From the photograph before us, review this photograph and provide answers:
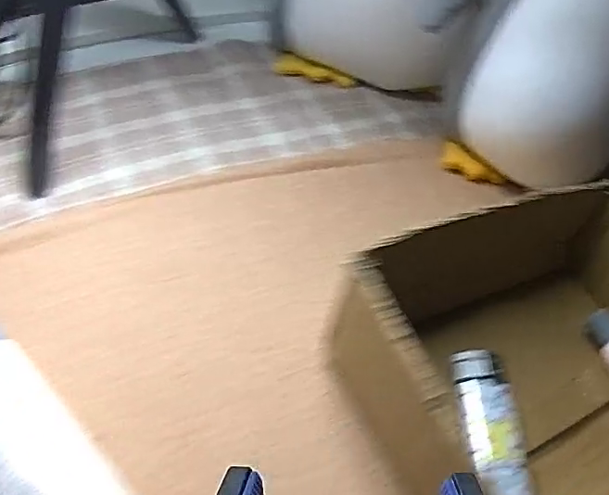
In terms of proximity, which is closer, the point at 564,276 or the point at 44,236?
the point at 44,236

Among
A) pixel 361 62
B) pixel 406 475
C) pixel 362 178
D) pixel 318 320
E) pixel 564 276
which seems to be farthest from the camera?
pixel 361 62

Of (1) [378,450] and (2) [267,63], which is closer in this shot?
(1) [378,450]

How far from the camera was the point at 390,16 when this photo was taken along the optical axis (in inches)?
13.54

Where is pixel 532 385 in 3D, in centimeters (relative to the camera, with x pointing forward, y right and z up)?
(24.4, 10.5, -6.2)

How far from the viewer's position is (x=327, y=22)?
14.29 inches

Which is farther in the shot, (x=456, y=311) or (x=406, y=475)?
(x=456, y=311)

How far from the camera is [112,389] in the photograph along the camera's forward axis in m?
0.22

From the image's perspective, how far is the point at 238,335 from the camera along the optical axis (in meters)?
0.25

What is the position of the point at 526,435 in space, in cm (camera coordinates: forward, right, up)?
(22.6, 9.7, -8.0)

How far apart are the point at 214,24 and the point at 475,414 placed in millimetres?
352

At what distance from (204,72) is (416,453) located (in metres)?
0.30

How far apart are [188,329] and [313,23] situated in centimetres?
23.2

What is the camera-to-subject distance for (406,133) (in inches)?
14.59

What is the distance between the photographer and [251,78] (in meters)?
0.39

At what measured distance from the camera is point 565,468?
8.65 inches

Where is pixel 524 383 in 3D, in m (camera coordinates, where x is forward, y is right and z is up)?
(0.244, 0.101, -0.061)

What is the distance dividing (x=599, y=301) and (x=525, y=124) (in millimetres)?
107

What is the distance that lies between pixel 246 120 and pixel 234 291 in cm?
13.6

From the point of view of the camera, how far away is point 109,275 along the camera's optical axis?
0.844ft

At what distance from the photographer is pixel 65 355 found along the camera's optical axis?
22.6 centimetres

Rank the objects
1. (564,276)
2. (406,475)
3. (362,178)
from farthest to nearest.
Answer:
1. (362,178)
2. (564,276)
3. (406,475)

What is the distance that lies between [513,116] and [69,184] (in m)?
0.25
